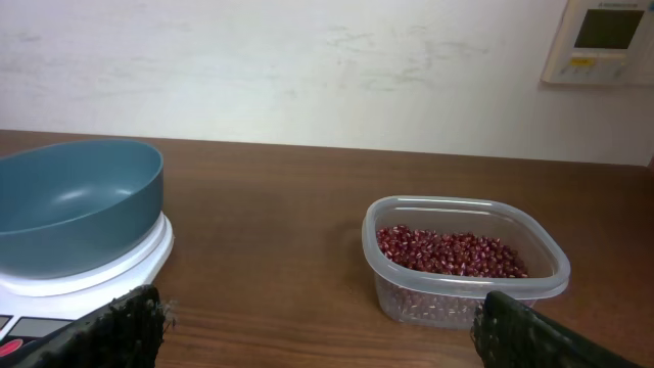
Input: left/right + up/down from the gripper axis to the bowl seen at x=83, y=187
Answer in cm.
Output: 26.8 cm left, 8.4 cm down.
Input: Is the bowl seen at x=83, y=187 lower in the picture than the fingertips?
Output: No.
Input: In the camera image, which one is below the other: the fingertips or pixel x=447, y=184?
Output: The fingertips.
